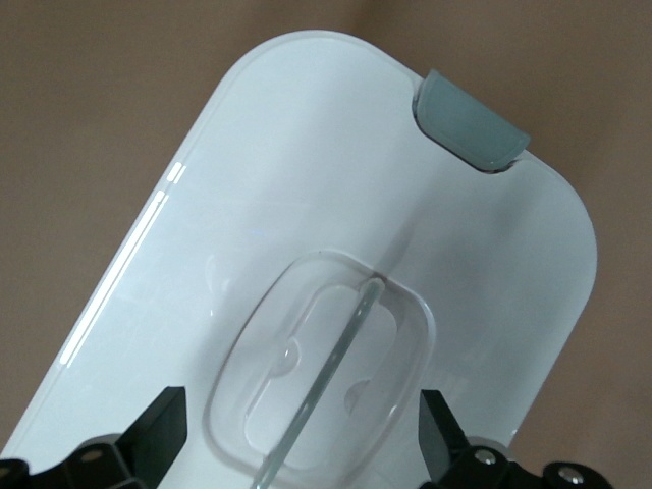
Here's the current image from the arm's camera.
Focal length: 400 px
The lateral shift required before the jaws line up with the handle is 0.01 meters right.
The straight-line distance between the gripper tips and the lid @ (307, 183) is 0.11 meters.
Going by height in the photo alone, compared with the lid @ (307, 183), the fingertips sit lower.
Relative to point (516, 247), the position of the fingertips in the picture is lower.
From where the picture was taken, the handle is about 0.21 meters away.
